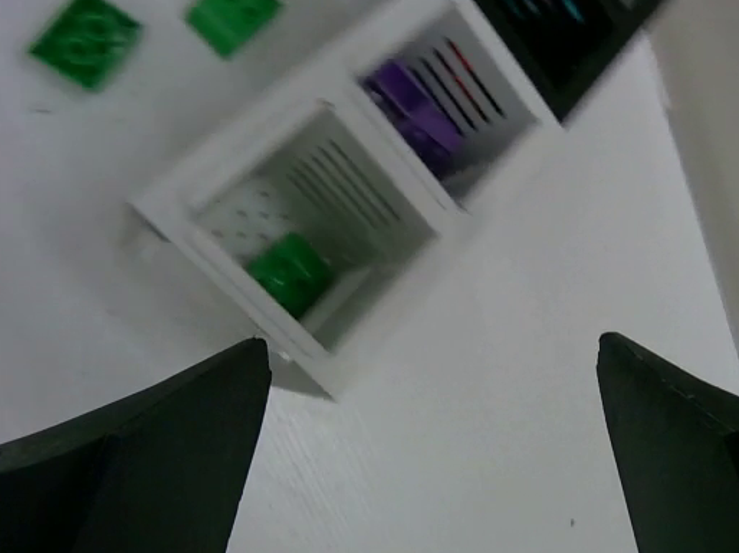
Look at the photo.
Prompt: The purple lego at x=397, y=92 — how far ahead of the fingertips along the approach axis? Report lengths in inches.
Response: The remaining forward travel before the fingers are even with the purple lego at x=397, y=92 is 7 in.

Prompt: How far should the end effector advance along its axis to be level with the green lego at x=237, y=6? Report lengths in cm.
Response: The along-axis distance from the fingertips to the green lego at x=237, y=6 works out to 25 cm.

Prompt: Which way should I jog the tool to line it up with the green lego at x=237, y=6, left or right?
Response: In this image, the green lego at x=237, y=6 sits on the gripper's left.

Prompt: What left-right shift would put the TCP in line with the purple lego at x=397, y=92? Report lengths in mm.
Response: The left/right gap between the gripper fingers and the purple lego at x=397, y=92 measures 22 mm to the left.

